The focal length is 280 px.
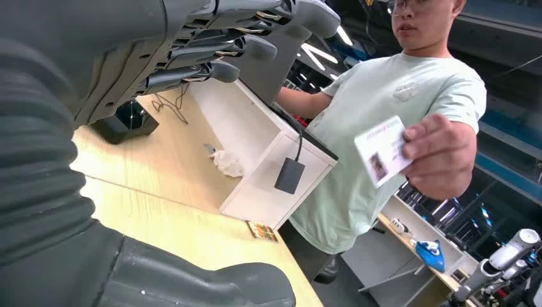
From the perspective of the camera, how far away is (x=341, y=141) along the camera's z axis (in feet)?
2.772

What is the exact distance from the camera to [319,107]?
101.8cm

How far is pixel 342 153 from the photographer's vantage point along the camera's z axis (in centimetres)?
83.3
